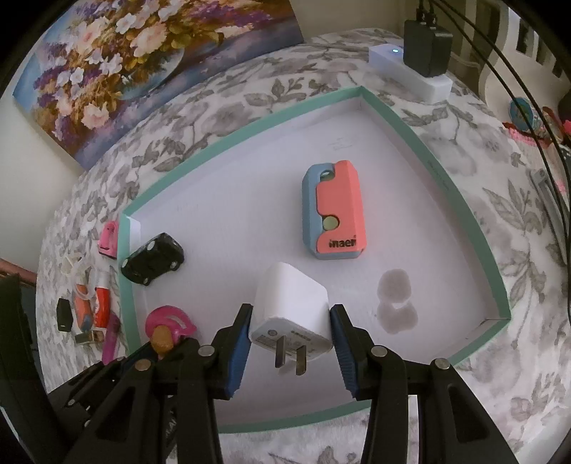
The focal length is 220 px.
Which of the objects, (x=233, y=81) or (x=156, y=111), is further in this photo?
(x=156, y=111)

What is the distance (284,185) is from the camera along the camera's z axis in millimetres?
177

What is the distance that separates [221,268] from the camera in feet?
0.566

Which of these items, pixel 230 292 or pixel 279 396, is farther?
pixel 230 292

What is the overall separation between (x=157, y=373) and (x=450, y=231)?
19.6cm

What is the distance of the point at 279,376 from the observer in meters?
0.140

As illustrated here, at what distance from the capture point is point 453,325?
0.117m

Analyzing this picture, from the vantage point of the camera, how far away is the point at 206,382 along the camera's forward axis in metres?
0.062

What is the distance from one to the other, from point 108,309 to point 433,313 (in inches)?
13.37

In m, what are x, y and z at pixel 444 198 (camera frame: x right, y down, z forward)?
(0.116, -0.039, 0.131)

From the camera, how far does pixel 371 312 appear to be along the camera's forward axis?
0.136 m

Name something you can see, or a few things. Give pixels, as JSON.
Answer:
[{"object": "white power strip", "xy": [410, 70]}]

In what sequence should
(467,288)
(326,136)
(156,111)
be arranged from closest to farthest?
(467,288)
(326,136)
(156,111)

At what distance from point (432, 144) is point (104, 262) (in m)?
0.425

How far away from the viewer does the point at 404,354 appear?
0.401ft

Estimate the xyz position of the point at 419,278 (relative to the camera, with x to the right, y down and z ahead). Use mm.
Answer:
(90, 19, 132)

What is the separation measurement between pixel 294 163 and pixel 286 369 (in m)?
0.166

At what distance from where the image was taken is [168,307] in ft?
0.492
